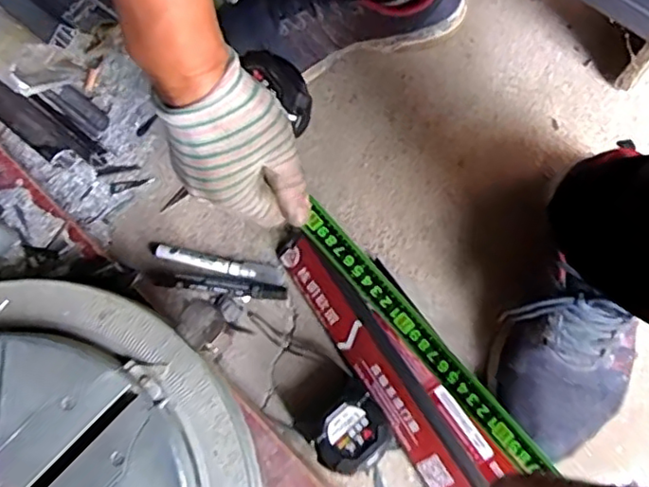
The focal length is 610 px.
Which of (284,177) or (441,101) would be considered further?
(441,101)

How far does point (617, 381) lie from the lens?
1.690 feet

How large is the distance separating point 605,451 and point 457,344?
155mm

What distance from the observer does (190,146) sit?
0.401 meters

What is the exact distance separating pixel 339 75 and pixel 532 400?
1.227 feet

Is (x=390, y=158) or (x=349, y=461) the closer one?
(x=349, y=461)

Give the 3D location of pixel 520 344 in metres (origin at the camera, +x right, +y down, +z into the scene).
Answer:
(0.166, 0.085, 0.518)

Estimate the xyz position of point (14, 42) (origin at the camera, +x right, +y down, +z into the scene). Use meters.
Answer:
(-0.299, -0.194, 0.584)

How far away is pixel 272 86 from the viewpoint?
43.4cm

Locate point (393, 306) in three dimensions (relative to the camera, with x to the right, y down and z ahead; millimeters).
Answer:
(50, 45, 439)

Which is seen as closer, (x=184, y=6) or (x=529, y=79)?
(x=184, y=6)

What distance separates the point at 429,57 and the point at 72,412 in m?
0.484

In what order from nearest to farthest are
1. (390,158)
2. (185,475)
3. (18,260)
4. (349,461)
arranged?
(185,475) < (349,461) < (18,260) < (390,158)

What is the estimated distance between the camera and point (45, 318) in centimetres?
49.4

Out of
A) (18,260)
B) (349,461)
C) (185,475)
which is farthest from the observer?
(18,260)

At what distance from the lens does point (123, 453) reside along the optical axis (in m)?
0.444

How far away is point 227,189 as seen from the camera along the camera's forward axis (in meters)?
0.405

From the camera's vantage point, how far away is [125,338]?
0.486m

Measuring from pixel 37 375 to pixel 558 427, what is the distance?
41.6 cm

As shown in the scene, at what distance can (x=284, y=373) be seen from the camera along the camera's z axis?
56.0 cm

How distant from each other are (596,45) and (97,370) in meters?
0.572

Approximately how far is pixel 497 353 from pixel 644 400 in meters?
0.136

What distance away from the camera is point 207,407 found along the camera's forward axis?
18.45 inches
